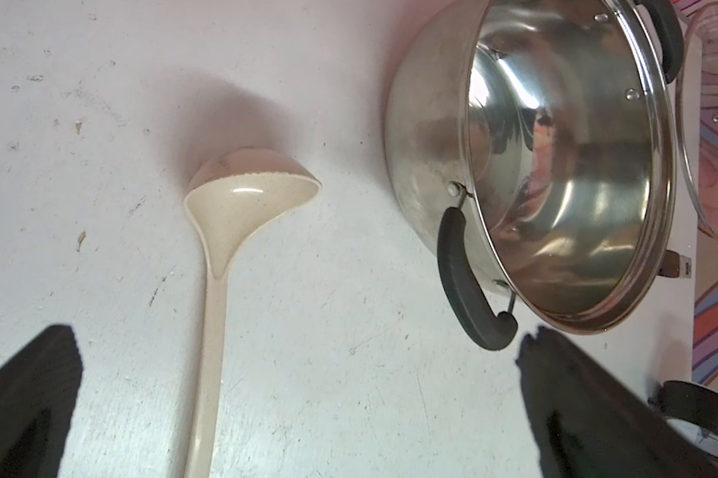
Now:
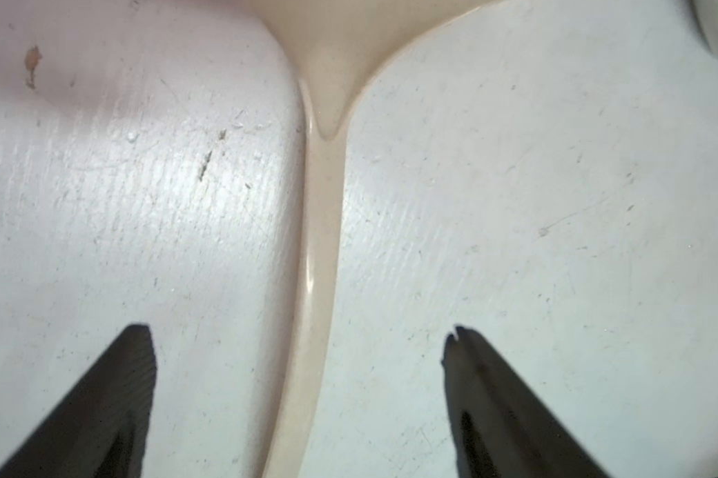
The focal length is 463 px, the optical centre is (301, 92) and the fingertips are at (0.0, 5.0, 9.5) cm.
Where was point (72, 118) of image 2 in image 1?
[93, 267]
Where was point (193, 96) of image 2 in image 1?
[151, 257]
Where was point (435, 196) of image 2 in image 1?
[281, 321]
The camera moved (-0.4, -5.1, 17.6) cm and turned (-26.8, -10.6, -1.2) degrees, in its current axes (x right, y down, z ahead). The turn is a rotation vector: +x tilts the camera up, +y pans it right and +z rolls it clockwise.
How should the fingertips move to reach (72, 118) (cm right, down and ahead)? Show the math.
Same point in image 1: (93, 267)
Lens distortion: small
With the camera's turn undone = (93, 267) rotated by (26.8, 10.6, 1.2) degrees = (198, 36)
Shift in x = 198 - 72 = 126 px
Pixels from centre = 198 - 301 = -103 px
Depth = (focal length * move right - pixels from centre * move ahead) / shift = (463 * (-0.4) - (-103) * 17.6) / 126 = (-185.2 - (-1812.8)) / 126 = 1627.6 / 126 = 12.9 cm
Right of the camera = (x - centre x) * depth / focal length = (72 - 301) * 12.9 / 463 = -6.4 cm
Down from the camera = (y - centre y) * depth / focal length = (118 - 92) * 12.9 / 463 = 0.7 cm
From the fingertips = (right, down, depth) - fingertips = (-6.4, 0.7, 12.9) - (0.0, 5.0, 9.5) = (-6.4, -4.3, 3.4) cm
Between the fingers? no
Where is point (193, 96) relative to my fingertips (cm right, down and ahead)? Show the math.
Same point in image 1: (151, 257)
Lens distortion: small, but non-square pixels can throw off triangulation
Depth: about 14.2 cm
Right of the camera = (x - centre x) * depth / focal length = (193 - 301) * 14.2 / 463 = -3.3 cm
Down from the camera = (y - centre y) * depth / focal length = (96 - 92) * 14.2 / 463 = 0.1 cm
From the fingertips = (right, down, depth) - fingertips = (-3.3, 0.1, 14.2) - (0.0, 5.0, 9.5) = (-3.3, -4.9, 4.7) cm
Between the fingers? no
